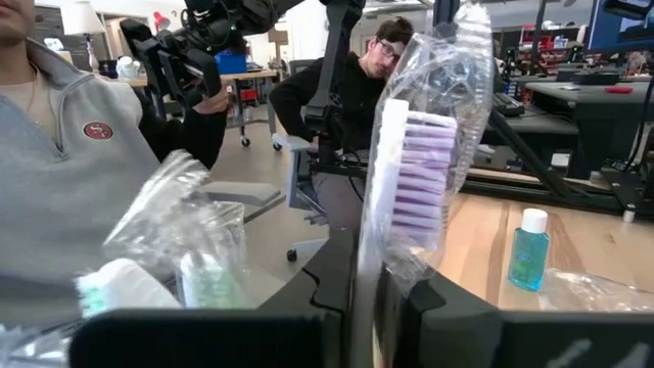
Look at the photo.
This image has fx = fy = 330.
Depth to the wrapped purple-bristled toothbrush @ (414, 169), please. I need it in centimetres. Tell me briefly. 7.2 centimeters or so.
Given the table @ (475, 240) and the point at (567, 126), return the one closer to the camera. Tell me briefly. Going with the table @ (475, 240).
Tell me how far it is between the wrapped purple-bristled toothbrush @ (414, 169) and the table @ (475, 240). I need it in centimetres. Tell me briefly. 46.0 centimeters
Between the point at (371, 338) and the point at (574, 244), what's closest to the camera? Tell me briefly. The point at (371, 338), it seems.
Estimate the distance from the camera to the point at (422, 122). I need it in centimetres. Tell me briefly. Depth: 7.2 centimeters.
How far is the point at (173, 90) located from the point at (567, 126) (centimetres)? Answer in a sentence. That's roughly 101.1 centimeters.
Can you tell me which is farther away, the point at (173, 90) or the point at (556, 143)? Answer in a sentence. The more distant is the point at (556, 143).
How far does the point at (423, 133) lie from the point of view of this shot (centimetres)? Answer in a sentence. It's roughly 7.2 centimeters from the lens.
